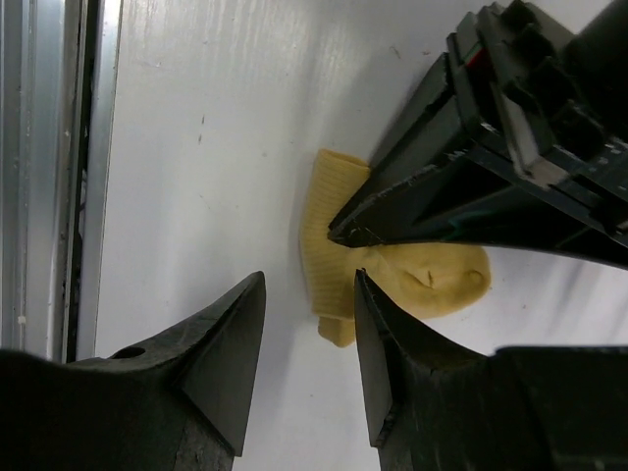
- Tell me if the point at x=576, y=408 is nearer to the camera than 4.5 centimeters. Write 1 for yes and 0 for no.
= 1
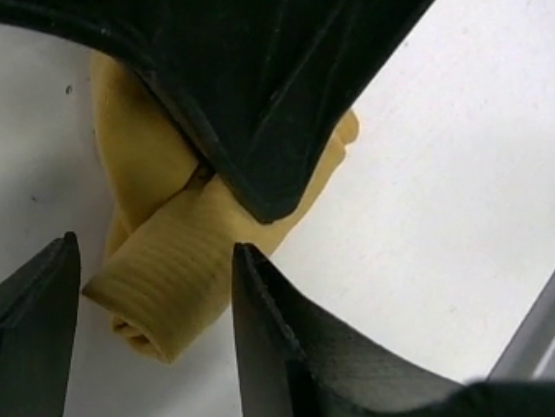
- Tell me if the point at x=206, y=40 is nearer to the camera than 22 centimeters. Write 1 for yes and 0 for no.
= 1
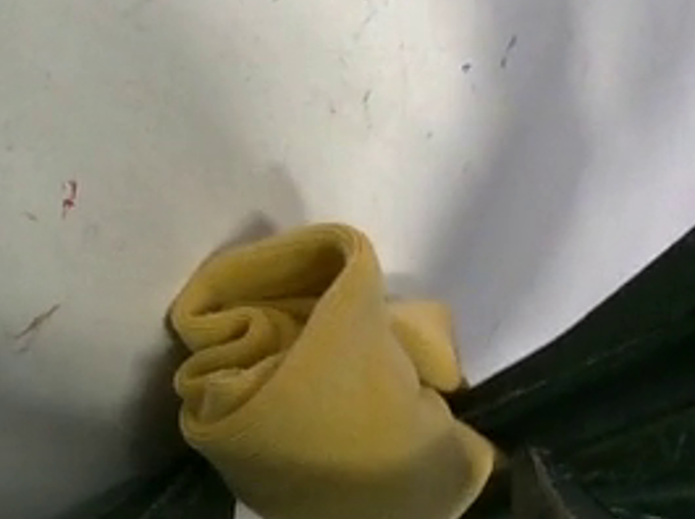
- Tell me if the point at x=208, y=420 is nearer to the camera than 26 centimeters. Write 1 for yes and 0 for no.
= 1
